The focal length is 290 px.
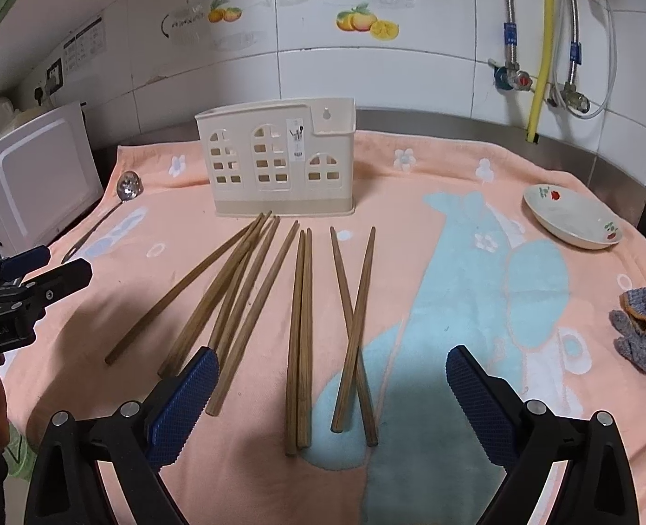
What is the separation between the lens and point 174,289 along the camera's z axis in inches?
10.09

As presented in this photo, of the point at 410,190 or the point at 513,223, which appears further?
the point at 410,190

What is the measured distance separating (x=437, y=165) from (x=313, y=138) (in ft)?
0.800

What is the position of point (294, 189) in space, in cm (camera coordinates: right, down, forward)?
(-3.5, -8.9, 34.0)

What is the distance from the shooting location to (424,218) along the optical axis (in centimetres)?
34.9

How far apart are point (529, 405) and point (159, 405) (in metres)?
0.108

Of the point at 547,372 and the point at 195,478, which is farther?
the point at 547,372

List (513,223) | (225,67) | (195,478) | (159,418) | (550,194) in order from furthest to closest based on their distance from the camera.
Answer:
(225,67)
(550,194)
(513,223)
(195,478)
(159,418)

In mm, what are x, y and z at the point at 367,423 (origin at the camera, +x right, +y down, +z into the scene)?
(27, 98, 153)

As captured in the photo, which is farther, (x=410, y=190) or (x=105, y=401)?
(x=410, y=190)

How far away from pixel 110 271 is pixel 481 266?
43.6cm

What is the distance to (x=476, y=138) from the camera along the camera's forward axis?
401mm

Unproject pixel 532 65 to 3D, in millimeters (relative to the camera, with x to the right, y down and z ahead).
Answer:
(361, -349, 304)

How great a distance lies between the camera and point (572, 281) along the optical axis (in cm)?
23.3

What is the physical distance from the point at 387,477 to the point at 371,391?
0.199 feet

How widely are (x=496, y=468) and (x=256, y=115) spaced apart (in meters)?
0.379

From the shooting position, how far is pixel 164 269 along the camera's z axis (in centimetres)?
28.6

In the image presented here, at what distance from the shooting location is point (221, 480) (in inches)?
4.90

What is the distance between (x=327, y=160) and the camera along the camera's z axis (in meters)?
0.317

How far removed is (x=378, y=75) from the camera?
39.0cm

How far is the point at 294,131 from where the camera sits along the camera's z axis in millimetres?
294

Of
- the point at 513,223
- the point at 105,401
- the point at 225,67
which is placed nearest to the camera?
the point at 105,401

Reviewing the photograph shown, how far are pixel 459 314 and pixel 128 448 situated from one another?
9.37 inches
